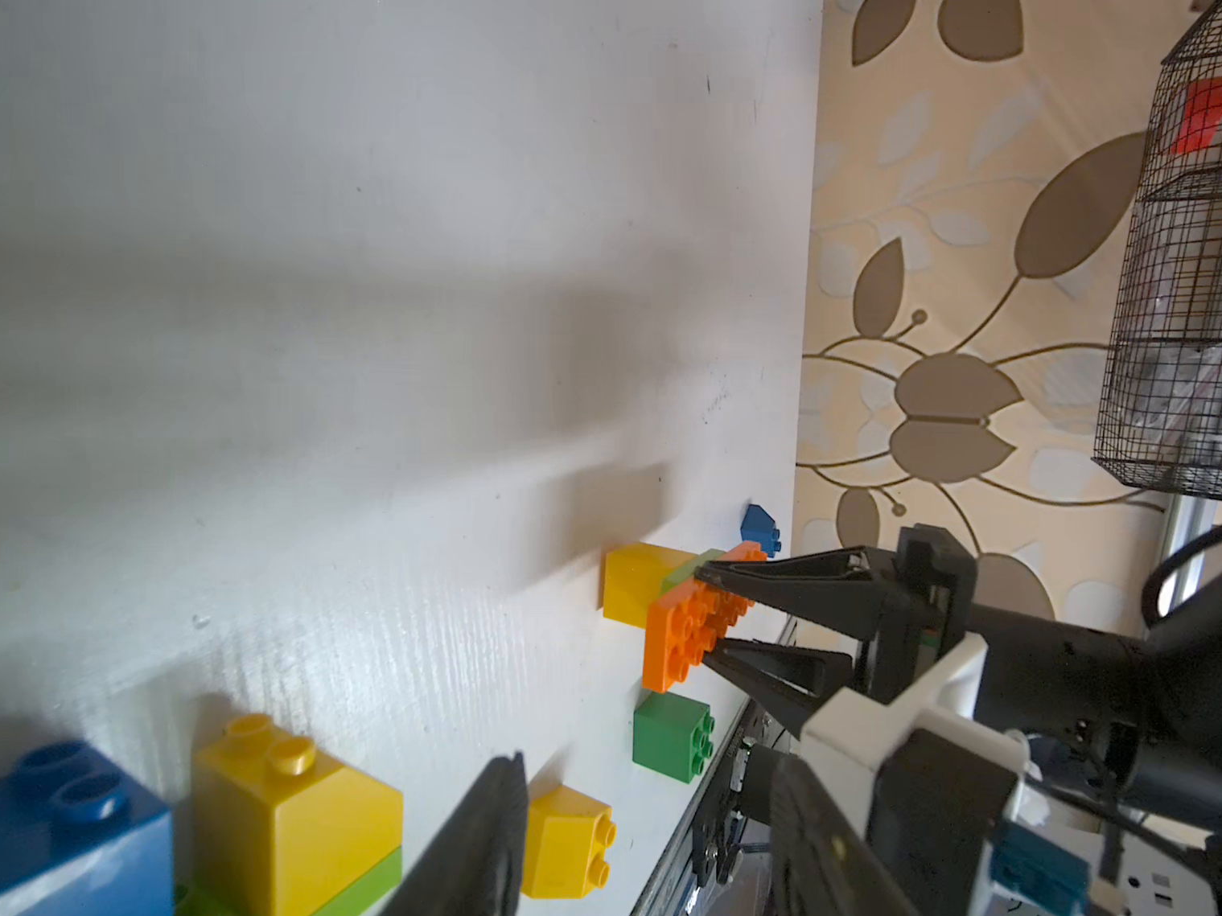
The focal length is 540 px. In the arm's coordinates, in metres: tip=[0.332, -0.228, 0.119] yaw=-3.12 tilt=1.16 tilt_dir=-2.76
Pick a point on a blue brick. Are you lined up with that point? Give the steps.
Blue brick: at (22, 852)
Where the gripper would land if lowered straight down: (292, 669)
Offset right in the picture ≈ -0.054 m
Offset up in the picture ≈ 0.002 m
Picture right, in the arm's axes = (cos(yaw), sin(yaw)) = (cos(-3.12), sin(-3.12)) = (-1.000, -0.022)
Picture up, in the arm's axes = (-sin(yaw), cos(yaw)) = (0.022, -1.000)
Move = offset right × picture right + offset up × picture up = -0.054 × (-1.000, -0.022) + 0.002 × (0.022, -1.000) = (0.054, -0.001) m
Target = tip + move = (0.332, -0.228) + (0.054, -0.001) = (0.386, -0.229) m
Length of the move = √(0.054² + (-0.001)²) = 0.054 m
Lined up (within 0.02 m)? 0.054 ≥ 0.02, so no
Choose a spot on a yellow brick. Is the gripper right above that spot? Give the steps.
Yellow brick: at (290, 825)
Where the gripper would land if lowered straight down: (292, 669)
Offset right in the picture ≈ -0.020 m
Offset up in the picture ≈ -0.016 m
Picture right, in the arm's axes = (cos(yaw), sin(yaw)) = (cos(-3.12), sin(-3.12)) = (-1.000, -0.022)
Picture up, in the arm's axes = (-sin(yaw), cos(yaw)) = (0.022, -1.000)
Move = offset right × picture right + offset up × picture up = -0.020 × (-1.000, -0.022) + (-0.016) × (0.022, -1.000) = (0.020, 0.016) m
Target = tip + move = (0.332, -0.228) + (0.020, 0.016) = (0.352, -0.212) m
Length of the move = √(0.020² + 0.016²) = 0.026 m
Lined up (within 0.02 m)? 0.026 ≥ 0.02, so no
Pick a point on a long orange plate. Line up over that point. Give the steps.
Long orange plate: at (681, 633)
Where the gripper would land if lowered straight down: (292, 669)
Offset right in the picture ≈ 0.132 m
Offset up in the picture ≈ -0.031 m, ignoring height (the point only appears above the landing spot because of the viewpoint)
Picture right, in the arm's axes = (cos(yaw), sin(yaw)) = (cos(-3.12), sin(-3.12)) = (-1.000, -0.022)
Picture up, in the arm's axes = (-sin(yaw), cos(yaw)) = (0.022, -1.000)
Move = offset right × picture right + offset up × picture up = 0.132 × (-1.000, -0.022) + (-0.031) × (0.022, -1.000) = (-0.133, 0.028) m
Target = tip + move = (0.332, -0.228) + (-0.133, 0.028) = (0.199, -0.200) m
Length of the move = √((-0.133)² + 0.028²) = 0.136 m
Lined up already (within 0.02 m)? 0.136 ≥ 0.02, so no
